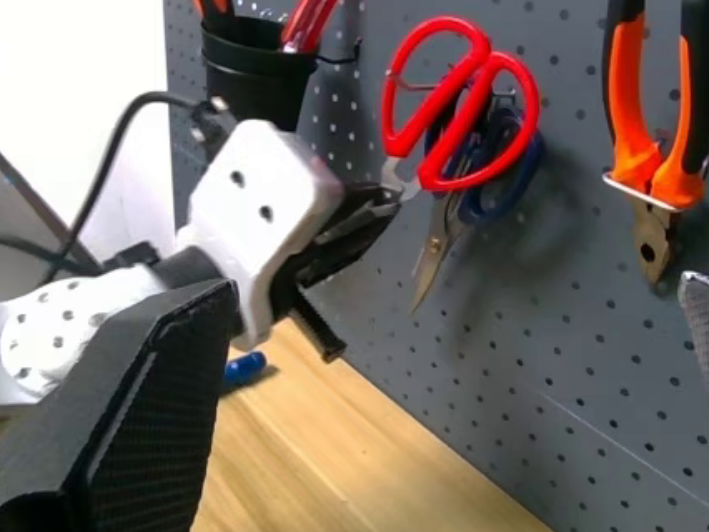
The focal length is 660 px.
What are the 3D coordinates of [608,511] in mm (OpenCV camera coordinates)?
(159, 154, 399)

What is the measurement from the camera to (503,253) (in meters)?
0.404

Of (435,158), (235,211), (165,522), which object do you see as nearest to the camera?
(165,522)

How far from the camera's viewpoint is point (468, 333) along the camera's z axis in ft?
1.495

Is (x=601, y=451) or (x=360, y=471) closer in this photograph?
(x=601, y=451)

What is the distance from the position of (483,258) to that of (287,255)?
0.177 m

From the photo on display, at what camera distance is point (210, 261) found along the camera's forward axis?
0.295 metres

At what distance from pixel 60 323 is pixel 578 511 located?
13.02 inches

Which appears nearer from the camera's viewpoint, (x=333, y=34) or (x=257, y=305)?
(x=257, y=305)

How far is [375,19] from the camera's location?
17.28 inches

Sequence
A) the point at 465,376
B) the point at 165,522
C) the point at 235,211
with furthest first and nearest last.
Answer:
1. the point at 465,376
2. the point at 235,211
3. the point at 165,522

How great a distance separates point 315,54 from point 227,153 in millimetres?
191

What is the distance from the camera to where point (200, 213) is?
0.295 meters

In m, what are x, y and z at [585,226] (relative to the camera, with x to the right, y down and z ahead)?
(0.126, -0.021, 0.350)

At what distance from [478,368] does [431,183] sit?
0.551ft

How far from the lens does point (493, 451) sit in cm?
46.7

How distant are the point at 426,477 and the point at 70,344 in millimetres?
287

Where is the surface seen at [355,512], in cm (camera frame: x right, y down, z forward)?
(0.1, 16.9, 44.9)

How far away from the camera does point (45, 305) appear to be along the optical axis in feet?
0.953

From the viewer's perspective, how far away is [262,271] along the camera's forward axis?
0.282 meters

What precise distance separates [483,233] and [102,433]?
1.191ft

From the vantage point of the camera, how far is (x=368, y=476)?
0.477 metres

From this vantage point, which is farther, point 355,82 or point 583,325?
point 355,82
